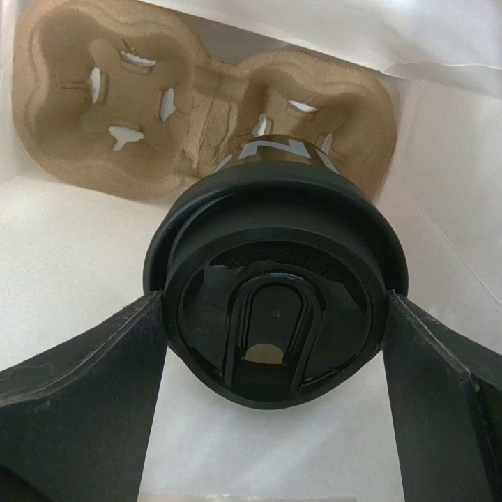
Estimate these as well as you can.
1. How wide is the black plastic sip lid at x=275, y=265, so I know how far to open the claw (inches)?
Somewhere near 3.0 inches.
